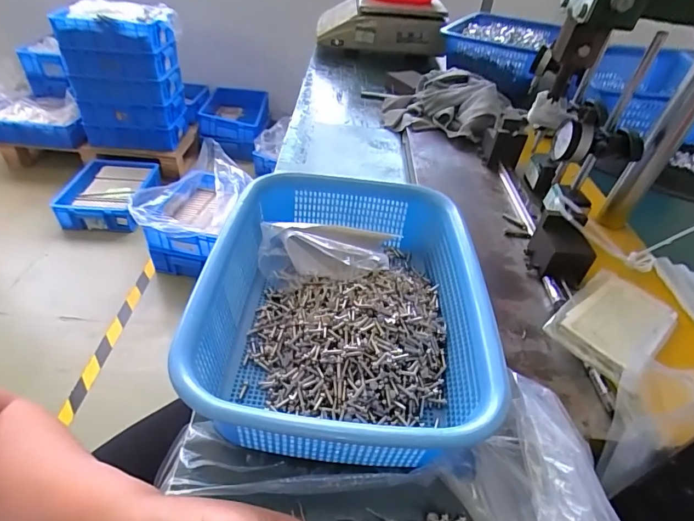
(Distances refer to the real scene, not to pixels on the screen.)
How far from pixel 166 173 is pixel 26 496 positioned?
212.4cm

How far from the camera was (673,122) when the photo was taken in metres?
0.457

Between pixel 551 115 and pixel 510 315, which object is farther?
pixel 551 115

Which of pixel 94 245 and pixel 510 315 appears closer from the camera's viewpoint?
pixel 510 315

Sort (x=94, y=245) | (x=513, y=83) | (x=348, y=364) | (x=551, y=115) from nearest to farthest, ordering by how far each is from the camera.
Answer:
(x=348, y=364) → (x=551, y=115) → (x=513, y=83) → (x=94, y=245)

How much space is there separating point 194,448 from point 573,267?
1.227ft

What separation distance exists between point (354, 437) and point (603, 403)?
212 millimetres

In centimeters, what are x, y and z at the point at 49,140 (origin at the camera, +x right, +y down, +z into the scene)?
(-154.6, -61.4, 218.4)

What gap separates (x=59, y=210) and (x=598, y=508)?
209.2 centimetres

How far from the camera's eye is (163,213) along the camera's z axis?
1569 mm

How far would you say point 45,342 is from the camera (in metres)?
1.317

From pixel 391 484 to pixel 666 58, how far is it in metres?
0.889

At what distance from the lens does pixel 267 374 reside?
0.327m

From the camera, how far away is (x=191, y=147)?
2.272m

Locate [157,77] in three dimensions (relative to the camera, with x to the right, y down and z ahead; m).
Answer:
(-0.913, -0.868, 2.076)

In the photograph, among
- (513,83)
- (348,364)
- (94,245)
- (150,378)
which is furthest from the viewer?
(94,245)

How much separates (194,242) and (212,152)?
508mm

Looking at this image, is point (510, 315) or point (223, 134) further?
point (223, 134)

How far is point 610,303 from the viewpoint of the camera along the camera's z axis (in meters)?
0.389

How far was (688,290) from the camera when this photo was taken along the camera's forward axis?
448 mm

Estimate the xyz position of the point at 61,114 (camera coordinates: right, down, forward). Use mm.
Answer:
(-1421, -715, 2106)

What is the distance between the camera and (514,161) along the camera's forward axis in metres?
0.630

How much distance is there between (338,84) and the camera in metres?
0.950
